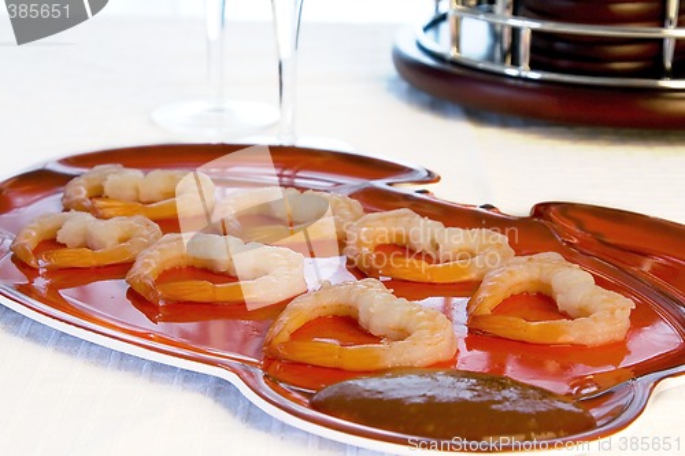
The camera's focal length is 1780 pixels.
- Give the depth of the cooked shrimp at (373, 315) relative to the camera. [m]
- ~0.610 meters
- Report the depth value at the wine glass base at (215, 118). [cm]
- ~93.5 centimeters
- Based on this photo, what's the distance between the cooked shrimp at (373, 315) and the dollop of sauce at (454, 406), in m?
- ~0.071 meters
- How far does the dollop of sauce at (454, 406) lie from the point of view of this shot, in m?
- ~0.548 meters
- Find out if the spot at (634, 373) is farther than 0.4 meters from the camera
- yes
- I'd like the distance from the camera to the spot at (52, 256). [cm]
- ~66.7 centimeters
